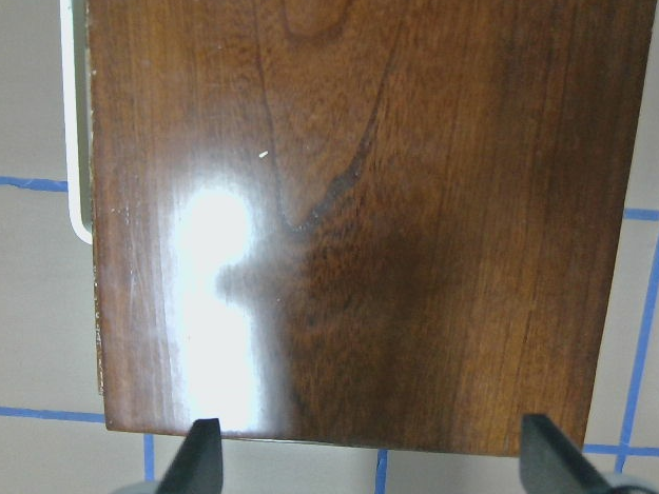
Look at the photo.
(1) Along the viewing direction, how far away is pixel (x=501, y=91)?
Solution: 0.227 metres
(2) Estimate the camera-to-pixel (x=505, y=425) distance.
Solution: 0.258 metres
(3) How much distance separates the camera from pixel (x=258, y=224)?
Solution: 0.242 metres
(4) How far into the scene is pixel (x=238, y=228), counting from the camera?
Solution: 0.242 metres
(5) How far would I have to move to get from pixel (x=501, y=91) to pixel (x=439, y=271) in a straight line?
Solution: 0.089 metres
